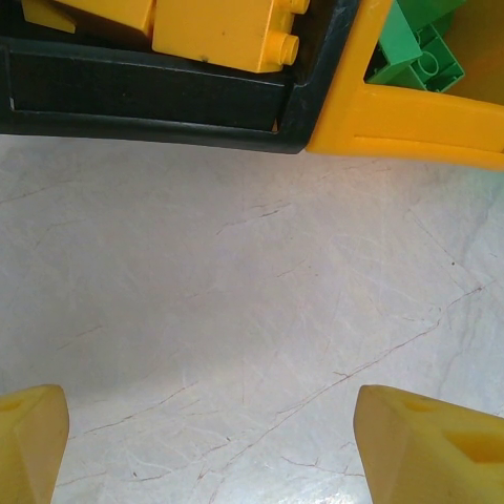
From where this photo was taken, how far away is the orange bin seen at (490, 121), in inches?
In this image, the depth of the orange bin is roughly 7.0 in.
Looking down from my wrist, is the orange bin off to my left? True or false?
false
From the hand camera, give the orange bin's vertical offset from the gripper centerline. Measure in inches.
In tool coordinates, the vertical delta from the gripper's pointing axis to the orange bin is 1.8 in up.
